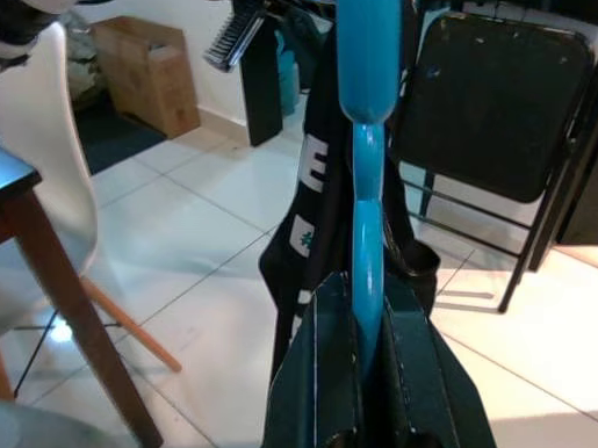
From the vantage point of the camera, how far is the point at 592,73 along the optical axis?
2.740ft

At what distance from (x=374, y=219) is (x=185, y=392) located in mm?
1035

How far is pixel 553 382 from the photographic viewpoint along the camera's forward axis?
3.135ft

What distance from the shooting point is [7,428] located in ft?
1.33

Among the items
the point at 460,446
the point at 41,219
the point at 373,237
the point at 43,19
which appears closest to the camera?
the point at 460,446

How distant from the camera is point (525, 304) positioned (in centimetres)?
111.0

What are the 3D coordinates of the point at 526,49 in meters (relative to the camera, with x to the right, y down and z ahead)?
(0.428, -0.329, 0.860)

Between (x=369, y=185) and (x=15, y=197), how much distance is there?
59.9 cm

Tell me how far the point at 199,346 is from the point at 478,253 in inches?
29.83

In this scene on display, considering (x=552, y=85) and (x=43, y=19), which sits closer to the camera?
(x=43, y=19)

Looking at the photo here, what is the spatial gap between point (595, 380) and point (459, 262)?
1.320 ft

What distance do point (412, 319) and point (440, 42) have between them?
3.227 ft

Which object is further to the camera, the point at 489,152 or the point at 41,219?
the point at 489,152

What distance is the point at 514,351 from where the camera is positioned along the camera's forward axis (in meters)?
1.02

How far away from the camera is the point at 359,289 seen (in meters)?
0.08

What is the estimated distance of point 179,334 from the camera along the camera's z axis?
1140 mm

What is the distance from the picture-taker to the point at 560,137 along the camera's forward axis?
0.86m

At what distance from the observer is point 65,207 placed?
870 millimetres

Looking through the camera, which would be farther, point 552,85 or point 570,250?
point 570,250

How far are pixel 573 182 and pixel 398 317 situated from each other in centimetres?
110.4

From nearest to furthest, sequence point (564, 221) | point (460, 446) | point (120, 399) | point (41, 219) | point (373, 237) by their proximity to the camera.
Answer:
point (460, 446) → point (373, 237) → point (41, 219) → point (120, 399) → point (564, 221)

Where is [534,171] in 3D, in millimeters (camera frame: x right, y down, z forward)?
(463, -104, 899)

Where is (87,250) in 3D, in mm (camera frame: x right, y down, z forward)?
(-382, 47, 861)
